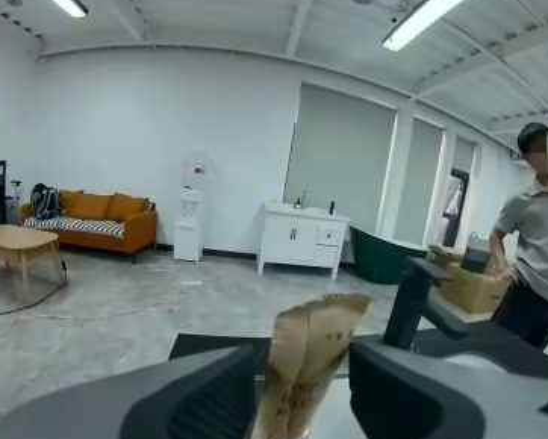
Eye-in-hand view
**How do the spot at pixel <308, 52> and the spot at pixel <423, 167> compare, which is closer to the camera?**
The spot at pixel <308, 52>.

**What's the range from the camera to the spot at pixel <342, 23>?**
Roughly 6.4 ft.

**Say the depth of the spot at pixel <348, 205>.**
Roughly 10.6 ft.

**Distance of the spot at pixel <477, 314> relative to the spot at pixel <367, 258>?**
Roughly 5.1 ft.

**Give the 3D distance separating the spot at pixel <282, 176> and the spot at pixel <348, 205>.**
Roughly 3.5 ft.

